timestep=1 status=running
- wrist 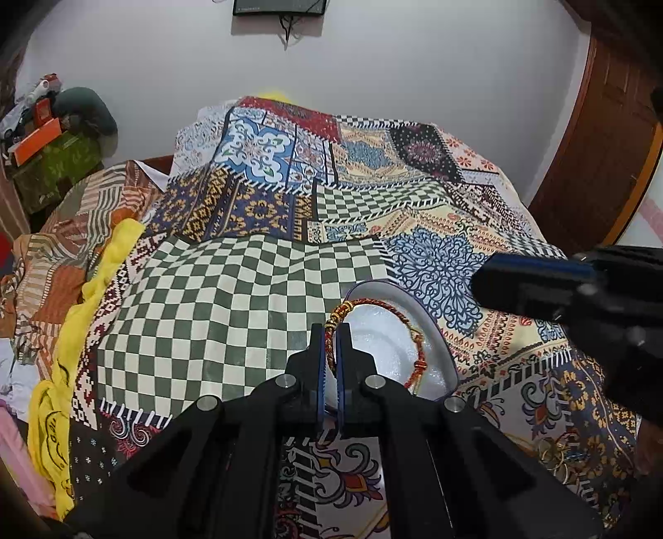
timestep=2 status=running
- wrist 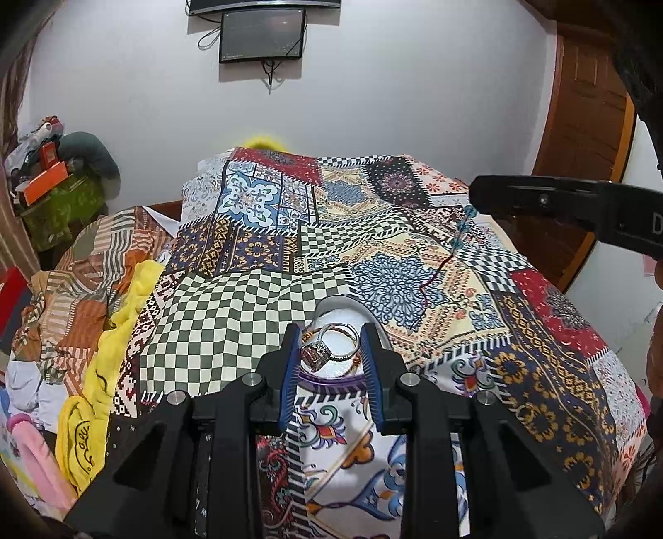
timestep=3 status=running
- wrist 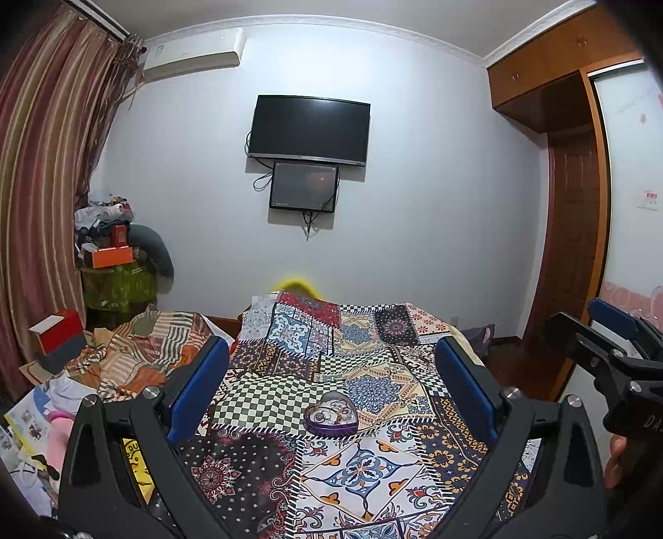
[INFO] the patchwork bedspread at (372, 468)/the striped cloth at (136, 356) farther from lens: the striped cloth
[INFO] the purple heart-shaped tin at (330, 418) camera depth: 16.2 inches
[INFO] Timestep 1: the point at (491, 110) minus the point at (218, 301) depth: 37.5 inches
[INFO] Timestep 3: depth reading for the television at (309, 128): 55.2 inches
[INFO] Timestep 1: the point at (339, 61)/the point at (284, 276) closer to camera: the point at (284, 276)
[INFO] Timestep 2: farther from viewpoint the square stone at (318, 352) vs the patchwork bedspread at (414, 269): the patchwork bedspread
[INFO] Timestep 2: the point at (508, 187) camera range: 3.4 inches
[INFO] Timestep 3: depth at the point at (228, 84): 52.8 inches
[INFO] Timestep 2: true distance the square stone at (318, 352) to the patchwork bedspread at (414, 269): 7.3 inches
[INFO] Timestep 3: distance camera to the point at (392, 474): 10.4 inches
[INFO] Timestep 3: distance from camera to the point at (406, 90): 56.8 inches
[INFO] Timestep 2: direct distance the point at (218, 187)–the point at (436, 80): 55.1 inches
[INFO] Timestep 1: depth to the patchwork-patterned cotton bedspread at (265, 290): 8.0 inches
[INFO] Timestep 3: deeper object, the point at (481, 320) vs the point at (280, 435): the point at (481, 320)
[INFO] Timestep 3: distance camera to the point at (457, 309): 71.4 inches
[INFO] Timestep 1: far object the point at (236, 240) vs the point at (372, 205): the point at (372, 205)
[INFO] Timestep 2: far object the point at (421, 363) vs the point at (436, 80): the point at (436, 80)
